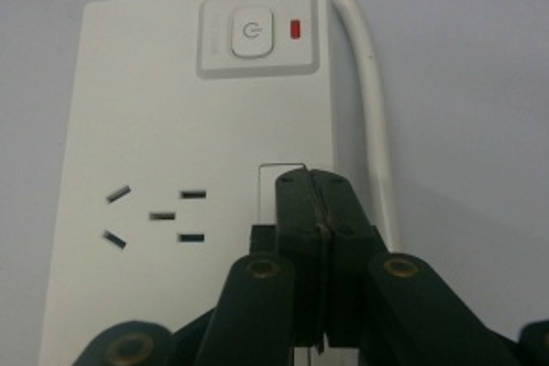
Q1. Suppose a camera move to centre the power strip is too small. Which side of centre will the power strip still be on, left or right?
A1. Left

Q2. A graduated filter darkens the photo progressively toward its bottom edge. Which of the switch or the power strip gets darkened more?
A2. The power strip

Q3. Does the left side of the frame lie nearer to the power strip than the right side does?
A3. Yes

